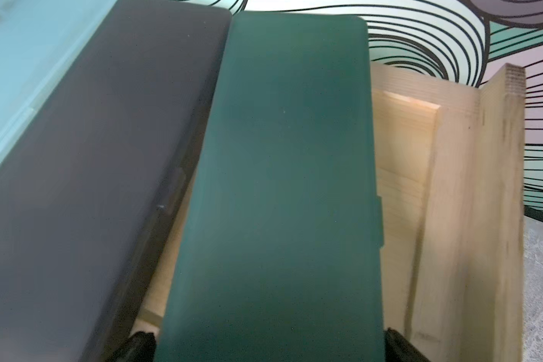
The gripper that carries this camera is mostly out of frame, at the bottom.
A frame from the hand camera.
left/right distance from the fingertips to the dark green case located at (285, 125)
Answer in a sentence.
To line the gripper up with the dark green case located at (285, 125), it needs to move 1.2 centimetres right.
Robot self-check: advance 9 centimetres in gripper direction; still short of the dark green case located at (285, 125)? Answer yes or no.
no
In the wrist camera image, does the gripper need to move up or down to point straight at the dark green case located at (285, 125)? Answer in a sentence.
Pointing the TCP at the dark green case located at (285, 125) means moving it in the image up.
